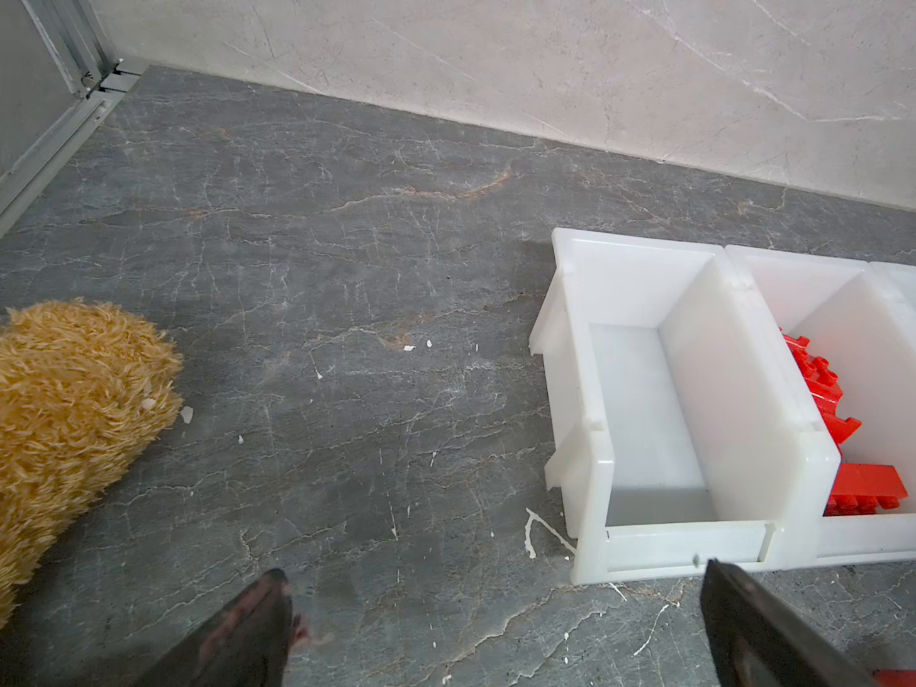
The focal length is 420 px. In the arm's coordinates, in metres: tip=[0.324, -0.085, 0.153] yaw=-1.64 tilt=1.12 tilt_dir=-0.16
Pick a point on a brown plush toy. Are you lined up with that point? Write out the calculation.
Brown plush toy: pixel (39, 399)
Spot straight below the gripper: (449, 653)
Error right in the image ~ -0.160 m
Error up in the image ~ 0.064 m
Image right, in the arm's axes = (cos(yaw), sin(yaw)) = (cos(-1.64), sin(-1.64)) = (-0.069, -0.998)
Image up, in the arm's axes = (-sin(yaw), cos(yaw)) = (0.998, -0.069)
Move = error right * image right + error up * image up = -0.160 * (-0.069, -0.998) + 0.064 * (0.998, -0.069) = (0.075, 0.155) m
New position = tip + move = (0.324, -0.085) + (0.075, 0.155) = (0.399, 0.070) m
Length of the move = sqrt(0.075**2 + 0.155**2) = 0.172 m
Lined up (within 0.02 m)? 0.172 >= 0.02, so no
